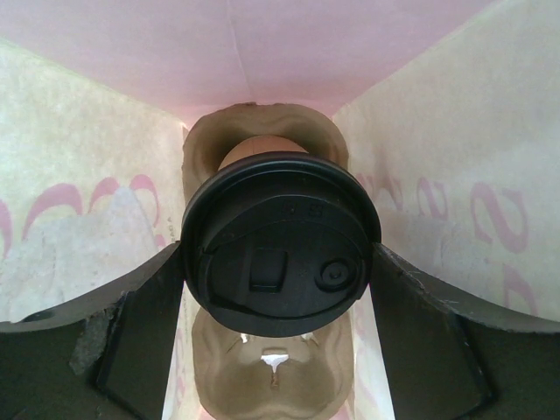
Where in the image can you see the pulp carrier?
(262, 390)

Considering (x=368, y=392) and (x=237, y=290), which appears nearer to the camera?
(x=237, y=290)

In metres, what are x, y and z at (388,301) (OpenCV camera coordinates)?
(0.039, 0.034, 0.122)

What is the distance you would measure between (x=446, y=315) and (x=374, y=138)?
177mm

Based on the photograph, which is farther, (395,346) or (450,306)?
(395,346)

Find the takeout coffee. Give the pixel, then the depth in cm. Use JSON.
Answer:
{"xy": [280, 263], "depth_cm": 13.5}

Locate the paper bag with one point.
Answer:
(455,176)

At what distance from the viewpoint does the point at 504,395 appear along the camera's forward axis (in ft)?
0.204

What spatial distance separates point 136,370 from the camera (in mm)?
95

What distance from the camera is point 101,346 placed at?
0.252 ft

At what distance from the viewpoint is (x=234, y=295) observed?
0.137 meters

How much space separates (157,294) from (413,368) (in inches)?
3.24

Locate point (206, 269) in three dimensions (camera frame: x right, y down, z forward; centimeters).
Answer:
(-2.8, 2.3, 12.8)

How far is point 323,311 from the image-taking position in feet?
0.480

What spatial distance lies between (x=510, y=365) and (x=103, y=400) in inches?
3.34

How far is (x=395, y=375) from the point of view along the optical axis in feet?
0.377

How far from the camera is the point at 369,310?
0.254 meters

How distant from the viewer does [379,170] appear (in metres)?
0.238

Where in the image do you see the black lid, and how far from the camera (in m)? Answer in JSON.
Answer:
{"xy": [262, 219], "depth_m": 0.125}

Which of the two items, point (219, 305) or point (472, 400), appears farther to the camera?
point (219, 305)

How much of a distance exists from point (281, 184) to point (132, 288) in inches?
2.41
